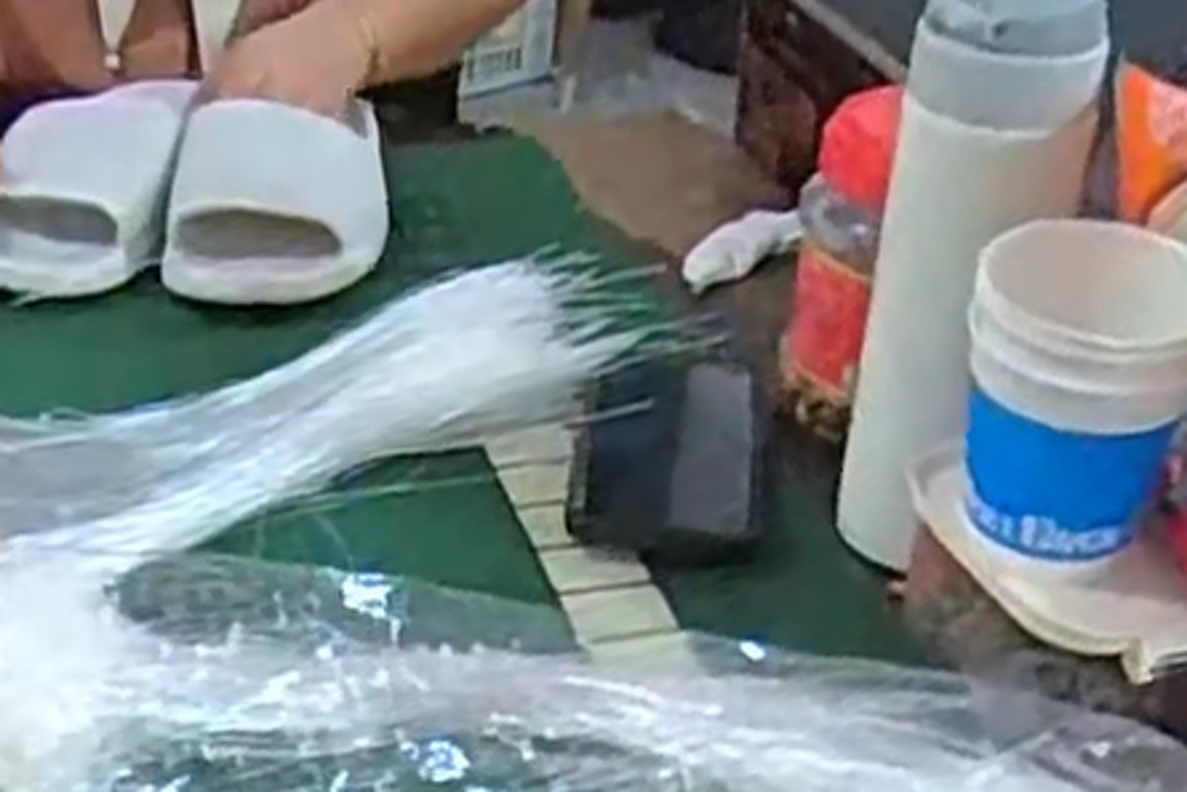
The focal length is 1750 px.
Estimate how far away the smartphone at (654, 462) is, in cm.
73.5
